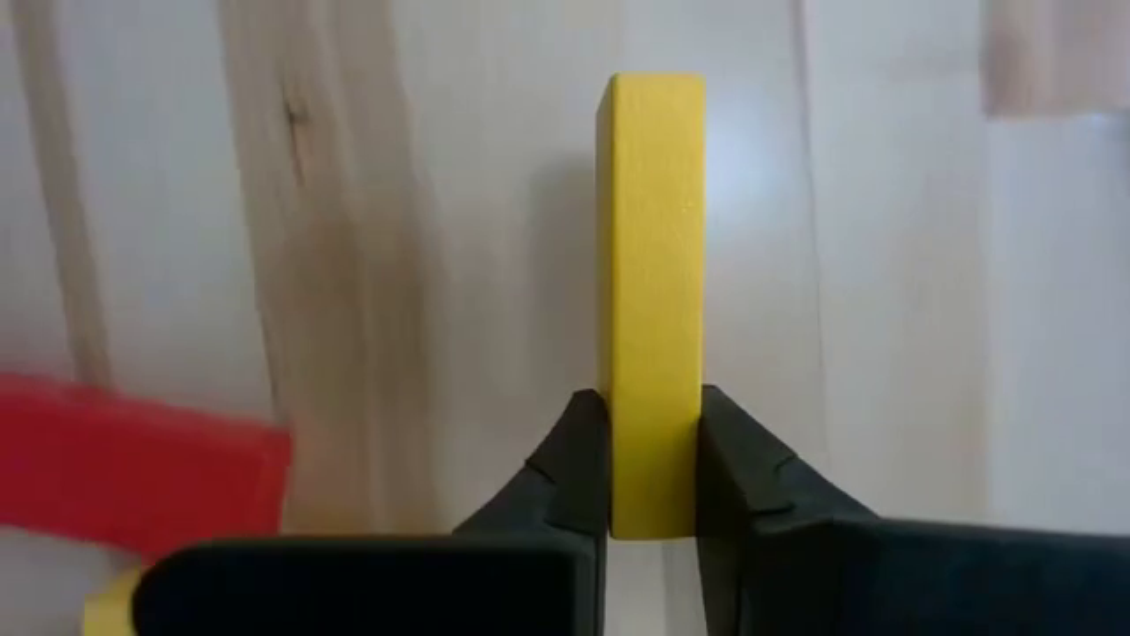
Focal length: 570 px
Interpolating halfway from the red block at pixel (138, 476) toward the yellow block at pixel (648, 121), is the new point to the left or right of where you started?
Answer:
Right.
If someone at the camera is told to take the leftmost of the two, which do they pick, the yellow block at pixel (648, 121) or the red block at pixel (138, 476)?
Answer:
The red block.
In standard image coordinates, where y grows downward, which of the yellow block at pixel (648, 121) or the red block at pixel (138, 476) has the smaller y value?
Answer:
The yellow block.
